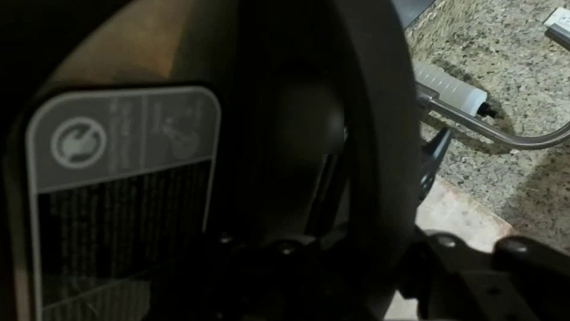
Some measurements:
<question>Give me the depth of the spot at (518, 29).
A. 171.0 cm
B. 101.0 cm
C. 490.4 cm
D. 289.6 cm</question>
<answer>B.</answer>
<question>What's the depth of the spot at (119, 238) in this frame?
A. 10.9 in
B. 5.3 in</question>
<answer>B.</answer>
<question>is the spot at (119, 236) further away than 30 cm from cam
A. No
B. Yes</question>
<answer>A.</answer>
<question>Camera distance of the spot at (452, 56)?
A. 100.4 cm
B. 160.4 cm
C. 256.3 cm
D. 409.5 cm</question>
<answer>A.</answer>
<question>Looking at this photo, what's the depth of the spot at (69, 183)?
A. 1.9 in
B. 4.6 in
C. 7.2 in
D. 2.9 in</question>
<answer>B.</answer>
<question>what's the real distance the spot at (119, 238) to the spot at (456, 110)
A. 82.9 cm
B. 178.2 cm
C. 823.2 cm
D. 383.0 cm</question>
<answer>A.</answer>
